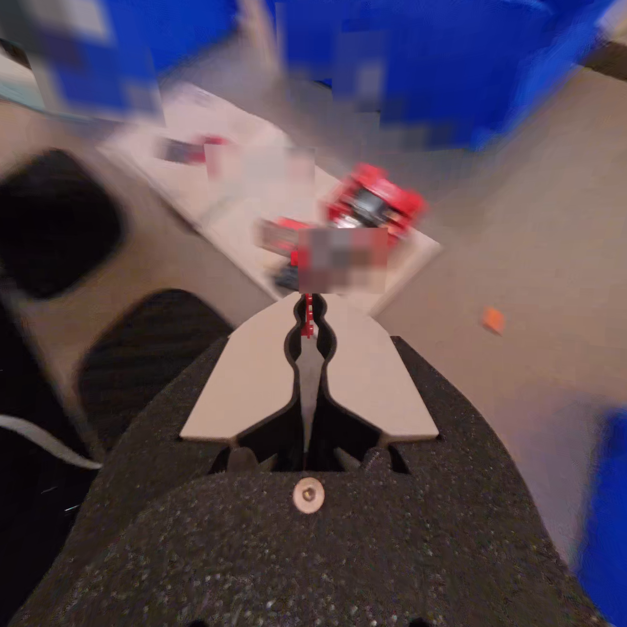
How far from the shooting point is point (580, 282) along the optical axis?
201 millimetres

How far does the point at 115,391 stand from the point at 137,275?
11.1 centimetres

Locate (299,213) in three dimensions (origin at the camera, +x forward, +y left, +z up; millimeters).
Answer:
(252, 13, 96)

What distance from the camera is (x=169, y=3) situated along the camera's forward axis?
30.3 cm

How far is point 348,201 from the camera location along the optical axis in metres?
0.216

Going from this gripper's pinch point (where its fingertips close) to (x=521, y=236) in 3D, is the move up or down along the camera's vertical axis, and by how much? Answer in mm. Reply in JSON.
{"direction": "up", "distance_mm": 54}

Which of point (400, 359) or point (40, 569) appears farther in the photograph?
point (40, 569)

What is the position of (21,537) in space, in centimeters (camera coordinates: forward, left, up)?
(16.8, 18.6, -14.3)

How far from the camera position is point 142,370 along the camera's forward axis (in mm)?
202

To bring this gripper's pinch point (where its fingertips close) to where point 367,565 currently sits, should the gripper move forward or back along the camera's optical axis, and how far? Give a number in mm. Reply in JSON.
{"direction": "back", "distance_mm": 102}

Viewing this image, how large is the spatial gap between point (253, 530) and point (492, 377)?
200 millimetres

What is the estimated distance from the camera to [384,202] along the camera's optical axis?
8.15 inches

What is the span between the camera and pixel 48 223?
0.263m

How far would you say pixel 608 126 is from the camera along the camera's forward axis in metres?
0.239

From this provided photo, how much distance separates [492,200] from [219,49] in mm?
402

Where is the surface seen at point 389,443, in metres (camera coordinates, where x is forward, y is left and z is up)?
(0.062, -0.018, -0.031)

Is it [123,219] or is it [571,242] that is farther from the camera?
[123,219]

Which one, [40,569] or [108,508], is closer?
[108,508]

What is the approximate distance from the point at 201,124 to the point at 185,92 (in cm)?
7.2

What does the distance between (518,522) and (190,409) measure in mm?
75

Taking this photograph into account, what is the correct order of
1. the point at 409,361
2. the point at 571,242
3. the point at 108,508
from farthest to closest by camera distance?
the point at 571,242 > the point at 409,361 > the point at 108,508

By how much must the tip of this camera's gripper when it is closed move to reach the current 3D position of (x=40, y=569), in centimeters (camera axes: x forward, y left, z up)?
(2.2, 17.1, -17.1)

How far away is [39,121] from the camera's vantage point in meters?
0.347

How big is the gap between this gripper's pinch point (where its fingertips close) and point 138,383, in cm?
15.5

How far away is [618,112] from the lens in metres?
0.242

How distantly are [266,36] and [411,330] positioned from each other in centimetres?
43.0

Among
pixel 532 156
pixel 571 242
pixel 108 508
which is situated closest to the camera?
pixel 108 508
